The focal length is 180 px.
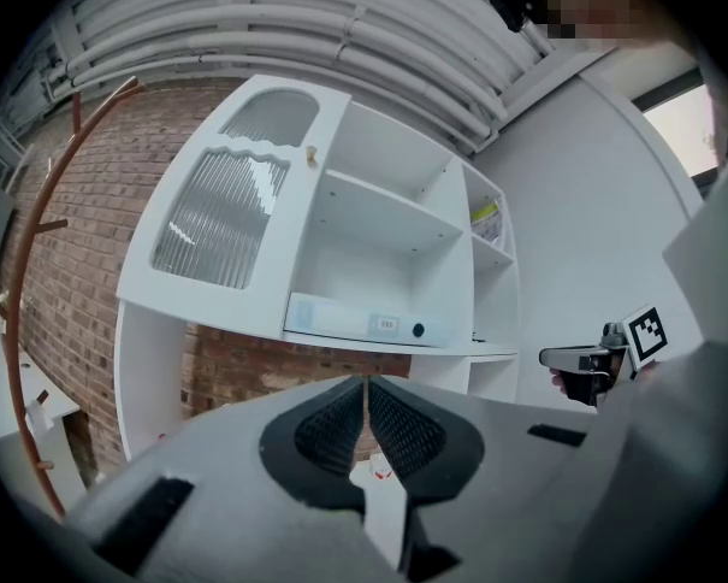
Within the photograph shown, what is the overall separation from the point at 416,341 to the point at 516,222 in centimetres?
101.2

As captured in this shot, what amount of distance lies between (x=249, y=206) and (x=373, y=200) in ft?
0.828

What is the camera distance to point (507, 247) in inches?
21.53

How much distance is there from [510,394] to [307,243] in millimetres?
795

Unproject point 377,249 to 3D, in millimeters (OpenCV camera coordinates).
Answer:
(44, -139, 595)

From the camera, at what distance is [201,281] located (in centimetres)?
20.5

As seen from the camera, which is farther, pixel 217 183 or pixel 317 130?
pixel 317 130

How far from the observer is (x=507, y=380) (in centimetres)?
47.0

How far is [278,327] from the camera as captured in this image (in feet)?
0.773

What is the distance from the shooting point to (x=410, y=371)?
1.847 ft

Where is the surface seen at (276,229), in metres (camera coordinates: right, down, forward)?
(-0.132, -0.093, 0.249)

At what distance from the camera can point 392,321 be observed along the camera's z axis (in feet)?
1.009

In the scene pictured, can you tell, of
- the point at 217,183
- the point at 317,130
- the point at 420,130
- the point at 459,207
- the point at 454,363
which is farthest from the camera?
the point at 420,130

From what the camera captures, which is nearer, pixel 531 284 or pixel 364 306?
pixel 364 306

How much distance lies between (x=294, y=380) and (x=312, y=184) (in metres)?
0.534

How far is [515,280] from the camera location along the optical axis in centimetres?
51.1

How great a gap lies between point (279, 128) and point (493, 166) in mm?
1376

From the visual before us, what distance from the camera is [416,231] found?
1.568ft

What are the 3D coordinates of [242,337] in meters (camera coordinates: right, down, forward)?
(-0.362, 0.141, 0.476)

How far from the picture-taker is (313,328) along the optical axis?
261 mm

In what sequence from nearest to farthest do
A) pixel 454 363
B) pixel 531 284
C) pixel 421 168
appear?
pixel 454 363, pixel 421 168, pixel 531 284

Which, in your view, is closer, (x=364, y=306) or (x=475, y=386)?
(x=364, y=306)

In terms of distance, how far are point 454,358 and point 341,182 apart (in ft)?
1.582
